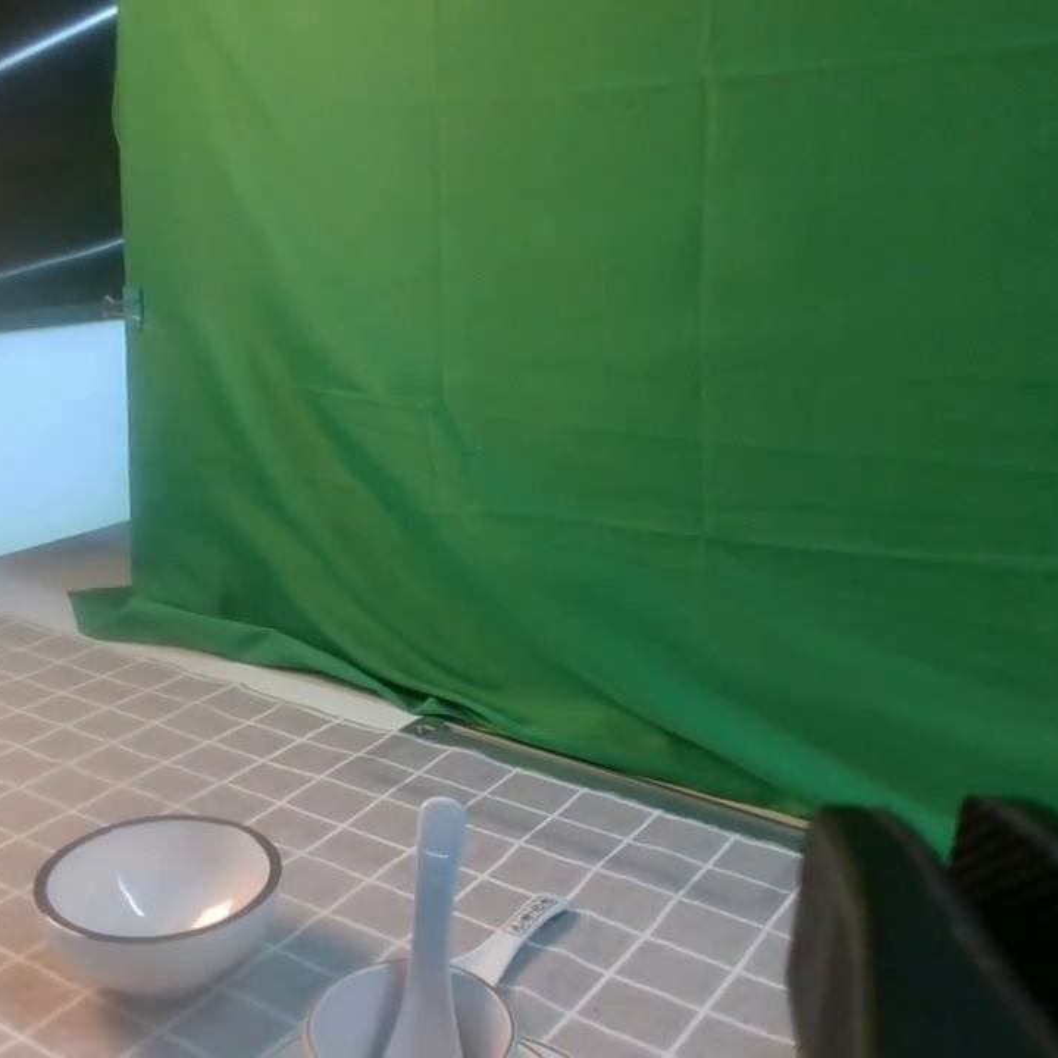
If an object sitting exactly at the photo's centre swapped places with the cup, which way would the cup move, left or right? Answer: right
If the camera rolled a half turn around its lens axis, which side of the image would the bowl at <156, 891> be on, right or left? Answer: right
